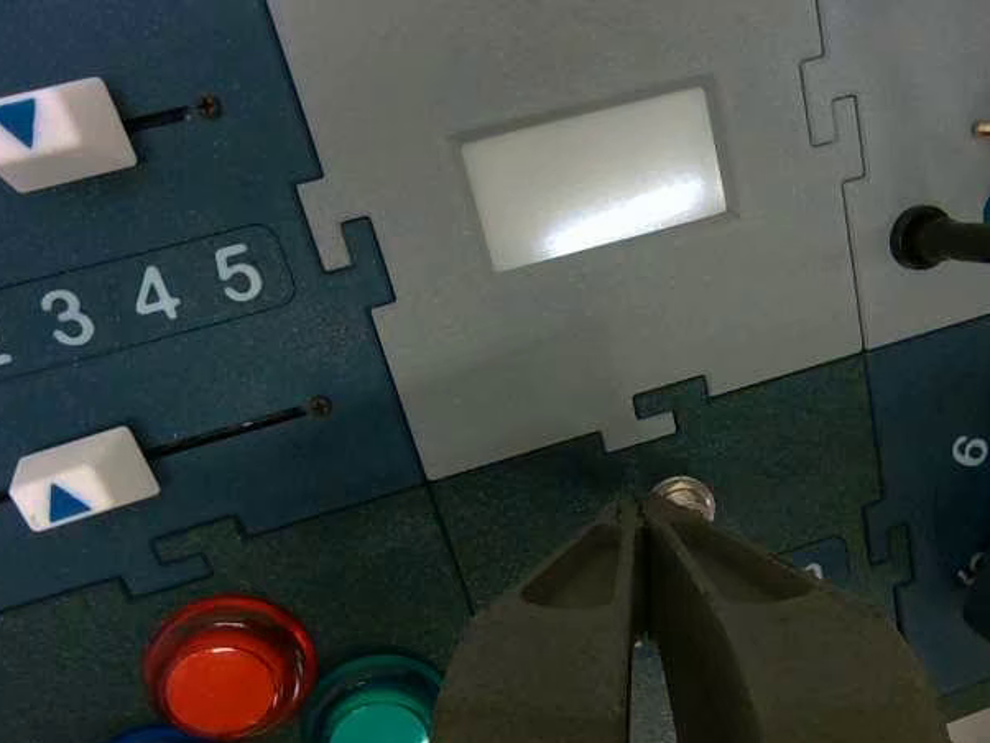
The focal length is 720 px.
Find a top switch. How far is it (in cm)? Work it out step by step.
Pixel: (45, 132)
Edge pixels: (37, 90), (60, 183)
Apparent size = √((60 - 37)² + (183 - 90)²) = 96 px
Actual size ≈ 1.5 cm
Distance from the camera = focal length × actual size / apparent size = 720 × 1.5 / 96 = 11.2 cm
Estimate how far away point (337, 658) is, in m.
0.15
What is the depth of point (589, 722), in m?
0.07
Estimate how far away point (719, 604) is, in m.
0.09
